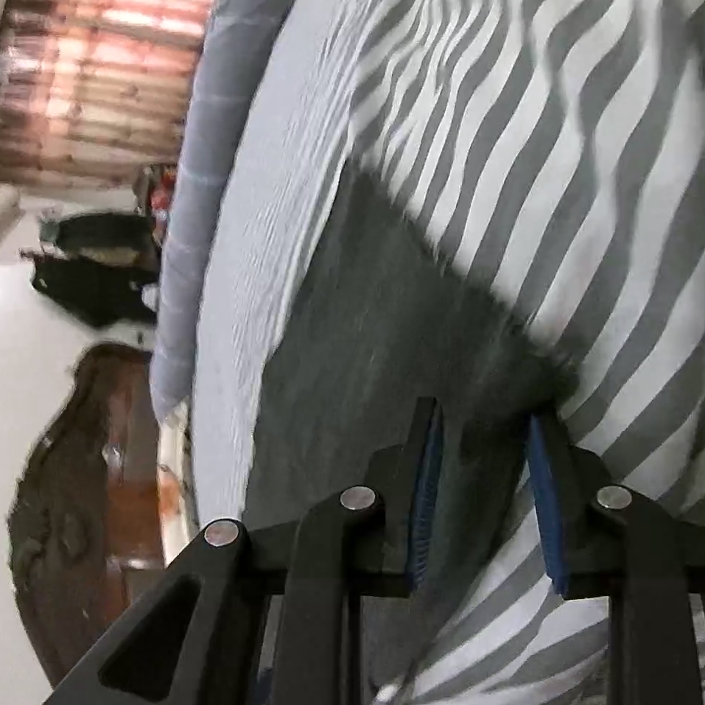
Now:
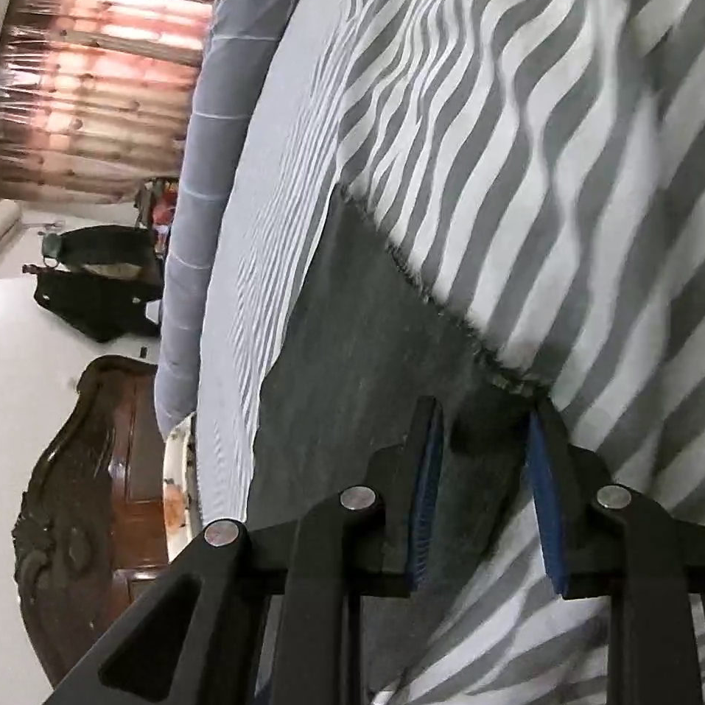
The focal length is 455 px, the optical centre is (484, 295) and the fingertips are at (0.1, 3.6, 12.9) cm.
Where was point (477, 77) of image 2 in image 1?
[505, 43]
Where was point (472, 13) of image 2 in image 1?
out of view
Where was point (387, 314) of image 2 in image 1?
[402, 286]
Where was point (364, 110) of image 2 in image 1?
[378, 81]
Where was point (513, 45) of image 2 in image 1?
[545, 10]
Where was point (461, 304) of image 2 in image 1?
[484, 275]
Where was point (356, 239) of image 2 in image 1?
[368, 211]
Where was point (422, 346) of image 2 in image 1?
[439, 318]
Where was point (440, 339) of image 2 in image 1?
[460, 310]
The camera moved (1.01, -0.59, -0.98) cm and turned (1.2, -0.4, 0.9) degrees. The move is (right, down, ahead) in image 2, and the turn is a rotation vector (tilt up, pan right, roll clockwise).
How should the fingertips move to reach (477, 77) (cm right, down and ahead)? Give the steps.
In image 1: (505, 43)
Lens distortion: too large to triangulate
Depth ≈ 15.1 cm
Right of the camera ≈ -0.2 cm
Down from the camera ≈ -7.9 cm
From the fingertips = (right, down, depth) − fingertips = (-0.2, -7.9, 15.1) − (0.1, 3.6, 12.9) = (-0.3, -11.5, 2.2) cm
Would closing now pinch that exact spot? no
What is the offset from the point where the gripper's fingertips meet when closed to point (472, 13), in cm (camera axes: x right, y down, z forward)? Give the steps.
In image 1: out of view, so can't triangulate
Depth ≈ 16.4 cm
Right of the camera ≈ -0.5 cm
Down from the camera ≈ -11.8 cm
From the fingertips = (right, down, depth) − fingertips = (-0.5, -11.8, 16.4) − (0.1, 3.6, 12.9) = (-0.6, -15.4, 3.5) cm
Would closing now pinch that exact spot? no
